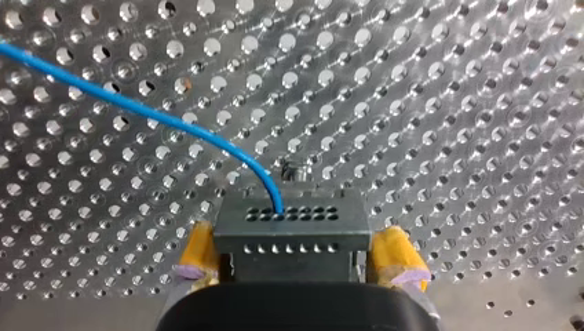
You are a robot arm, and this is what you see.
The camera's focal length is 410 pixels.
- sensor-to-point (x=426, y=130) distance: 24.4 cm
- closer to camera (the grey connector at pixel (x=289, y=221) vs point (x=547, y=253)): the grey connector at pixel (x=289, y=221)
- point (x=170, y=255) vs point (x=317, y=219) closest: point (x=317, y=219)
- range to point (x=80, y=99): 23.6 cm
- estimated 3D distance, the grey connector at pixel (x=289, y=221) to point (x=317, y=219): 0.8 cm
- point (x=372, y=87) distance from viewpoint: 23.2 cm
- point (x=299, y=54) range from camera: 22.3 cm
